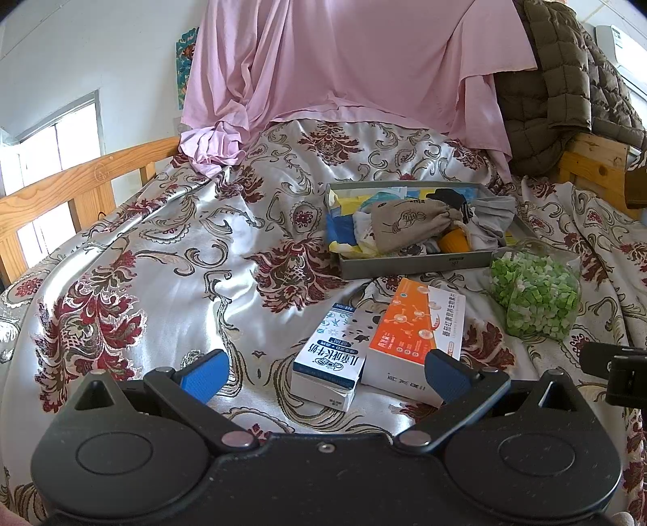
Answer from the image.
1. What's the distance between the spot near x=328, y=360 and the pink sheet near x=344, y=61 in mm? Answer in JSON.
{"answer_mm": 1050}
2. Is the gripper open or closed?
Open.
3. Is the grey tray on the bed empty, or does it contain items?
It contains items.
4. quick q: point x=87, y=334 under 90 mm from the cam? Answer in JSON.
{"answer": false}
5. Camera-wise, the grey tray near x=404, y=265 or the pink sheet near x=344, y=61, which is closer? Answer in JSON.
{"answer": "grey tray"}
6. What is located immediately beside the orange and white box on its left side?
A white and dark blue box is immediately to the left of the orange and white box.
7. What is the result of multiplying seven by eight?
Fifty-six.
